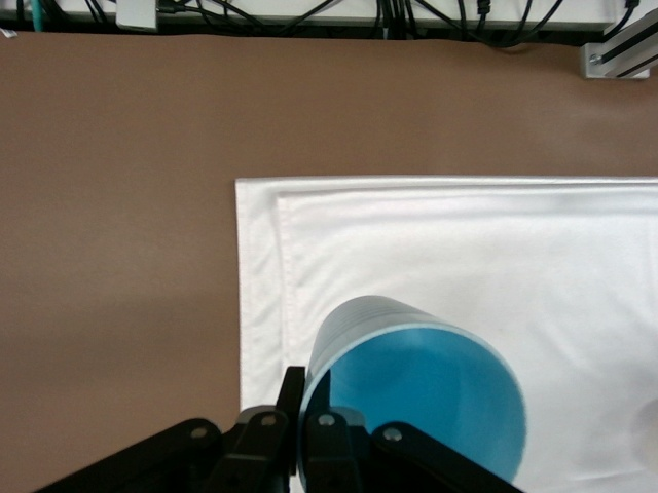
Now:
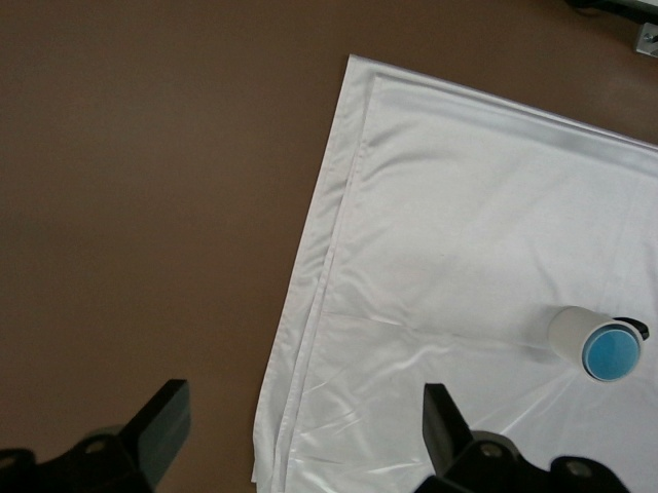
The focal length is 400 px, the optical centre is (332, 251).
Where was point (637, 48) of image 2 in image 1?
[587, 74]
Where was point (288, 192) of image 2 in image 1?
[205, 381]
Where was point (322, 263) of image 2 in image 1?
hidden
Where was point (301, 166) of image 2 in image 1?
[214, 341]
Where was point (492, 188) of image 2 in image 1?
[475, 290]
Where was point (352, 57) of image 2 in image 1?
[239, 182]
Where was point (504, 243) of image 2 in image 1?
[513, 355]
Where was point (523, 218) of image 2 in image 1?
[526, 315]
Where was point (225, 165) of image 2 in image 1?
[107, 372]
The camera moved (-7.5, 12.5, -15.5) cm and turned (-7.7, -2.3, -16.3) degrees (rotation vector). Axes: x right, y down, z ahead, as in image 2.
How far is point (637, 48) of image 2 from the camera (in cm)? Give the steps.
Same point in image 1: (587, 74)
Lens distortion: small
Corrected for the turn = (587, 74) rotated by (7.7, 2.3, 16.3) degrees = (678, 91)
Shift in y = 91 − 48 = 43 px
Pixels from centre = 91 − 251 = -160 px
Depth = (focal length × move down − pixels from centre × move ahead) ÷ shift = (400 × 12.5 − (-160) × (-15.5)) ÷ 43 = (5000 − 2480) ÷ 43 = 2520 ÷ 43 = 58.6 cm
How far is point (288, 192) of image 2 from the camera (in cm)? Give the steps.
Same point in image 1: (205, 381)
Lens distortion: small
Corrected for the turn = (205, 381) rotated by (7.7, 2.3, 16.3) degrees = (203, 287)
Shift in y = 287 − 192 = 95 px
Pixels from centre = 287 − 251 = 36 px
Depth = (focal length × move down − pixels from centre × move ahead) ÷ shift = (400 × 12.5 − 36 × (-15.5)) ÷ 95 = (5000 − (-558)) ÷ 95 = 5558 ÷ 95 = 58.5 cm
